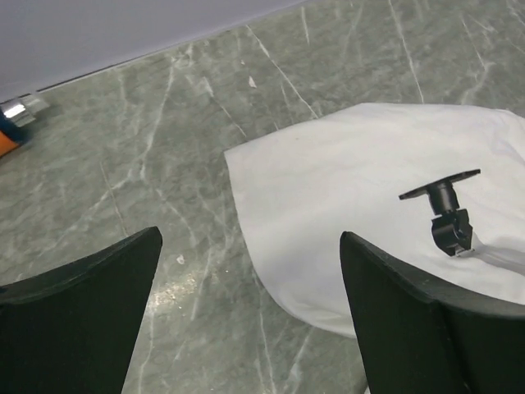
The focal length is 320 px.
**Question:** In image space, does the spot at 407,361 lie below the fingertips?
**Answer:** yes

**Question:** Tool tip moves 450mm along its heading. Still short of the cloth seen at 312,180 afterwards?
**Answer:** no

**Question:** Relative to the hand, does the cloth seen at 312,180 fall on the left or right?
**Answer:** right

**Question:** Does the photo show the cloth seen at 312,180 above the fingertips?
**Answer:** yes

